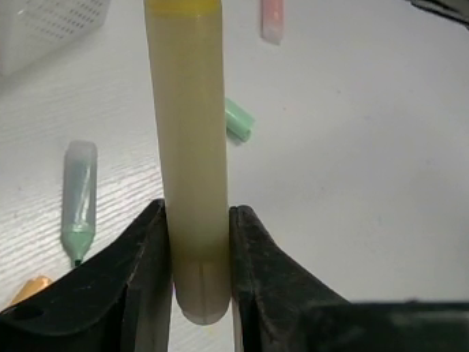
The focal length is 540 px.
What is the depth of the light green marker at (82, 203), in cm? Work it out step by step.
Real size ≈ 2.4 cm
Opposite edges: (63, 202), (96, 204)
Size in pixels = sqrt((96 - 63)^2 + (204 - 202)^2) = 33 px
Depth = focal length * real size / size in pixels = 540 * 2.4 / 33 = 39.3 cm
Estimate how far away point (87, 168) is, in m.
0.417
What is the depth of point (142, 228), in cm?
11.5
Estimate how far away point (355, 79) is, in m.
0.608
